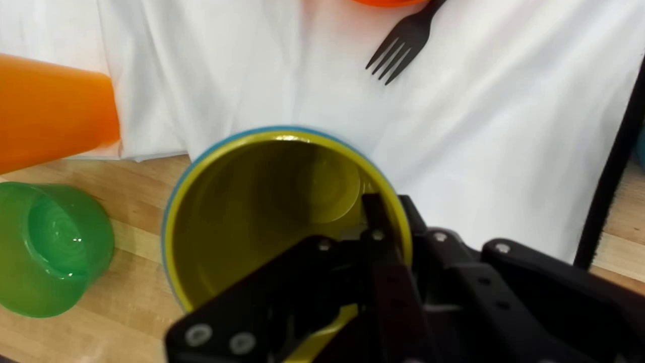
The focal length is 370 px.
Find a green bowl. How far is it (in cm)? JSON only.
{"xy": [55, 252], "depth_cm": 35.4}
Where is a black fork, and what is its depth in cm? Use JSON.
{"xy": [408, 43], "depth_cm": 26.9}
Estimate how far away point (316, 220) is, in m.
0.251
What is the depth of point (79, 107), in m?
0.258
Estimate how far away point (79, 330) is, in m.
0.376
